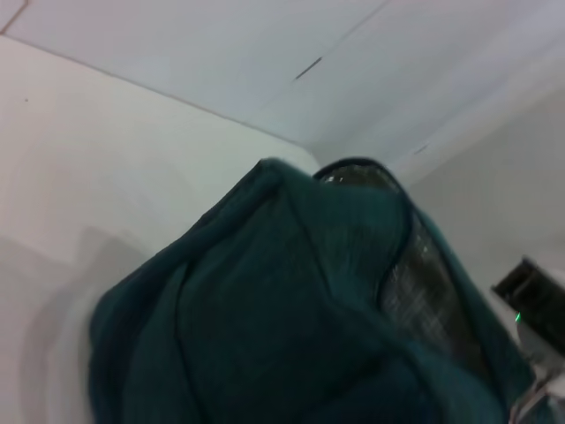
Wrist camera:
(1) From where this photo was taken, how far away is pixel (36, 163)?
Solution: Approximately 39.0 cm.
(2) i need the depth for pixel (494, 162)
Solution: Looks like 172.5 cm.
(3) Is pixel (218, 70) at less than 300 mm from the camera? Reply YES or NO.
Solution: NO
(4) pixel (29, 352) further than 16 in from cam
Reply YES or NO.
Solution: NO
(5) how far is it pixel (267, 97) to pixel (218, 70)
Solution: Around 13.0 cm.
